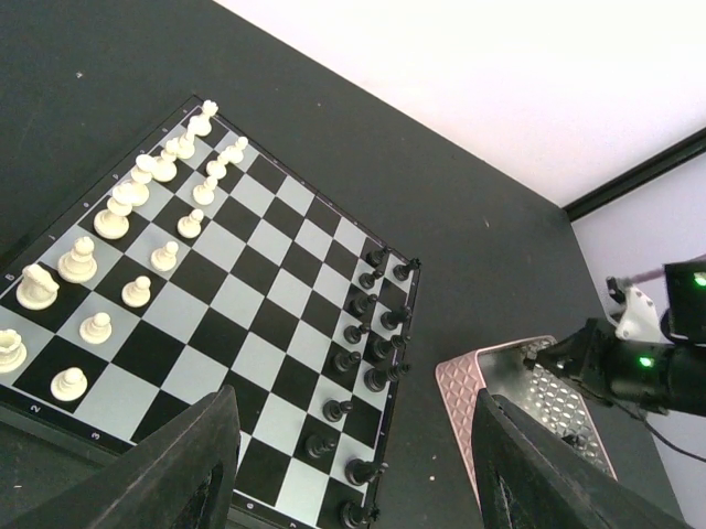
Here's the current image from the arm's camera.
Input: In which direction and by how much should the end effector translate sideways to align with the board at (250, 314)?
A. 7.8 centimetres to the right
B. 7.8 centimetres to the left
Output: B
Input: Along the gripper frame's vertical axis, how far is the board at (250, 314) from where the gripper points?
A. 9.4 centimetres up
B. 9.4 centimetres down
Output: B
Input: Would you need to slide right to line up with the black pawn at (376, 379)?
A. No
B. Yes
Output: B
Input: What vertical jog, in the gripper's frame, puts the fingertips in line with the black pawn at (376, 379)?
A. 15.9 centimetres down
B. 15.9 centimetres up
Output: A
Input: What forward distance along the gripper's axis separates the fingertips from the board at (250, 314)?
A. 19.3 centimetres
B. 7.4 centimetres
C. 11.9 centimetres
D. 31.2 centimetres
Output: A
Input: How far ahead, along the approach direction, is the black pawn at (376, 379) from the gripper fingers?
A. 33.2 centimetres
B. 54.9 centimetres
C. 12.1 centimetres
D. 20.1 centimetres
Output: D
